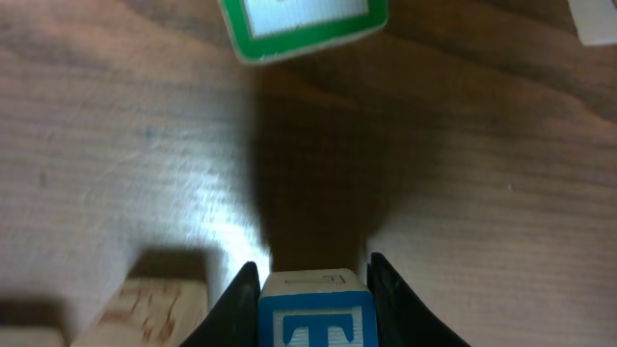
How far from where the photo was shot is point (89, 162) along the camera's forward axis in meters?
0.097

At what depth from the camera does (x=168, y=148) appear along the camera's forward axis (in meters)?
0.097

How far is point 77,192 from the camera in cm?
10.0

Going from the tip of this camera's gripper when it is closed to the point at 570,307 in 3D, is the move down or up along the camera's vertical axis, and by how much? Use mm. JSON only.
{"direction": "down", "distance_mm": 18}

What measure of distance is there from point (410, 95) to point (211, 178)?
67 mm

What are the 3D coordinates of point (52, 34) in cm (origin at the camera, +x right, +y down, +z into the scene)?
(-7.0, -3.8, 8.6)

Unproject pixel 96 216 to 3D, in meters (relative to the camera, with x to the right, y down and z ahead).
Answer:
(-0.069, 0.015, 0.103)

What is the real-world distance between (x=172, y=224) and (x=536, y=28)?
128 millimetres

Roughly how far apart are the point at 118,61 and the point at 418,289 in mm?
125

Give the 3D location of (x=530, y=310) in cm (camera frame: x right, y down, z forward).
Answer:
(8.8, 5.4, 12.0)

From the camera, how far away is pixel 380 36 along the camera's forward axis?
8.9 centimetres

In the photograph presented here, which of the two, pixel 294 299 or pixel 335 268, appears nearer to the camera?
pixel 294 299

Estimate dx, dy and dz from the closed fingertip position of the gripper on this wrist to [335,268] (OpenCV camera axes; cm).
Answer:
(1.1, -0.1, 1.7)

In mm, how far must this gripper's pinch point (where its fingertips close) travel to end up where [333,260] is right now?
19

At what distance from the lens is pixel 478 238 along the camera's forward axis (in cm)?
11.0

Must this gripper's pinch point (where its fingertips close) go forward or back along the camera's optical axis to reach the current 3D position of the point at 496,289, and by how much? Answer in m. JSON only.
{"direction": "forward", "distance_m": 0.022}

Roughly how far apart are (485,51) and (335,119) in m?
0.048

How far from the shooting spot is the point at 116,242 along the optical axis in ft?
0.348

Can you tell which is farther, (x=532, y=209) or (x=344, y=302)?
(x=532, y=209)

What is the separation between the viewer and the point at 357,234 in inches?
4.25

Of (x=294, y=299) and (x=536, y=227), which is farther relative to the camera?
(x=536, y=227)

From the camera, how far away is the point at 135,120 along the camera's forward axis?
94mm

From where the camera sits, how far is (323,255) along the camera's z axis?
0.110 m

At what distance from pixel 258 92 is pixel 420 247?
7.6 cm
